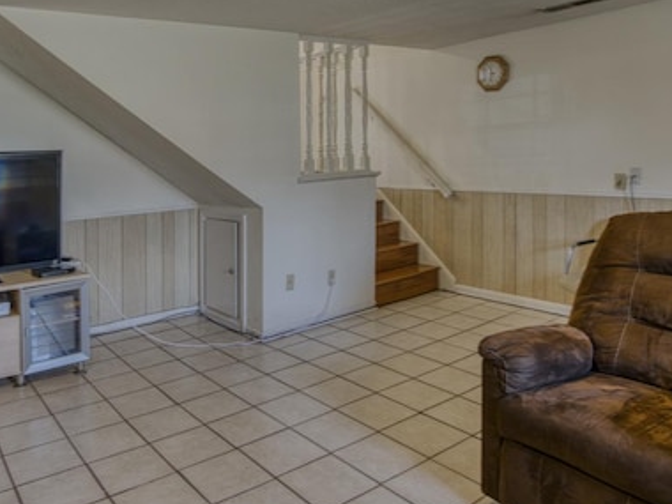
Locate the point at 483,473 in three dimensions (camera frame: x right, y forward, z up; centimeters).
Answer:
(53, 229, -82)

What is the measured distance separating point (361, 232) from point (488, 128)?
144cm

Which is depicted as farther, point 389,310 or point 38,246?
point 389,310

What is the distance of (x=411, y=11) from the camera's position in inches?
144

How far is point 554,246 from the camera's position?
4.84 m

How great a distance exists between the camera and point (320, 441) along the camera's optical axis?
2758mm

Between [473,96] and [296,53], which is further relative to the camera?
[473,96]

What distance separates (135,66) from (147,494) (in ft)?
7.59

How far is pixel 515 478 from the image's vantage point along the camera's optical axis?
2.17m

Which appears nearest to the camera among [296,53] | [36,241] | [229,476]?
[229,476]

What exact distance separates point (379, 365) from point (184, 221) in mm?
1946

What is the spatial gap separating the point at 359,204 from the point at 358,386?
1798 mm

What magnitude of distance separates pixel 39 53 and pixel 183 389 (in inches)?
82.0

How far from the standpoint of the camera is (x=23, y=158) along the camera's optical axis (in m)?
3.25

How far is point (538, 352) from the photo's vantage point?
225 centimetres

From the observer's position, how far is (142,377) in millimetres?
3426

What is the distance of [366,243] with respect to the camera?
15.9 feet

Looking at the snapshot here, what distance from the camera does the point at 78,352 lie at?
3.45 meters

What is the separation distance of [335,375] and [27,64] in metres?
2.70

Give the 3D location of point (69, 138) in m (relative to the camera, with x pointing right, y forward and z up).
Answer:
(-1.88, 3.82, 0.80)

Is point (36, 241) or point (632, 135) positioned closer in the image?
point (36, 241)

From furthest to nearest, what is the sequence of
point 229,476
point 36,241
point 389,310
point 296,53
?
point 389,310 > point 296,53 > point 36,241 > point 229,476

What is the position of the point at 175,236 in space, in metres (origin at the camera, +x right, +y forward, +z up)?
(-1.29, 4.51, 0.13)
